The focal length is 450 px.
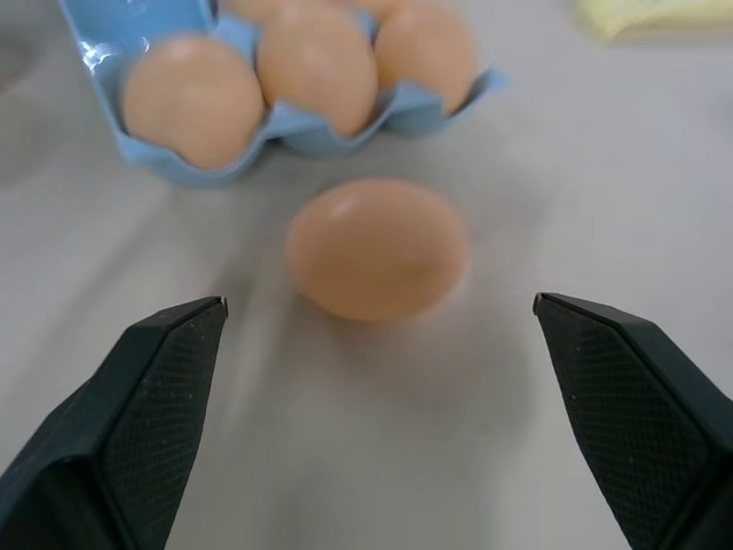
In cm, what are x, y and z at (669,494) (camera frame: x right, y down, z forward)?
(4.3, 3.0, 6.1)

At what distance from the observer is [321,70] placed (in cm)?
14.2

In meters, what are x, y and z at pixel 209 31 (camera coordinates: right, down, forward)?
(-0.056, -0.090, 0.166)

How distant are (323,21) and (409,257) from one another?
0.08 metres

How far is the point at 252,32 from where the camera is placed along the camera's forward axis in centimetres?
15.1

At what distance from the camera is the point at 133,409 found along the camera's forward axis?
0.06m

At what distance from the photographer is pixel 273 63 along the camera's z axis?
0.14 meters

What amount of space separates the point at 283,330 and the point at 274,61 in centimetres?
8.4

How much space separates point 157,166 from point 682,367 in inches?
5.46

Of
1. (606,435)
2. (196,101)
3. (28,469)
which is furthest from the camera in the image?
(196,101)

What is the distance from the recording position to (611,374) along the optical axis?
0.243ft

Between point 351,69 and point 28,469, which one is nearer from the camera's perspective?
point 28,469

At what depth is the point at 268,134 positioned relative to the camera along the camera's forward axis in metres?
0.14

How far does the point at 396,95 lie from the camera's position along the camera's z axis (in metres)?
0.15

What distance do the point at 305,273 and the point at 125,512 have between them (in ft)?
0.25

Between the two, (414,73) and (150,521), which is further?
(414,73)

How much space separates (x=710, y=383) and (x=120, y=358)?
86 millimetres

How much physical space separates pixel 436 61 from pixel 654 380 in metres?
0.13

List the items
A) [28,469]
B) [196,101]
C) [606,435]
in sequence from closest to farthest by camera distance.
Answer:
[28,469]
[606,435]
[196,101]

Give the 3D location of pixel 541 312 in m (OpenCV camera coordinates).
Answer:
(0.042, 0.009, 0.105)

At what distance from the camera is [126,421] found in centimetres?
6.0

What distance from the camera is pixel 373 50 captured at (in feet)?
0.53

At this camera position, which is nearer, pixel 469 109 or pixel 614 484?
pixel 614 484
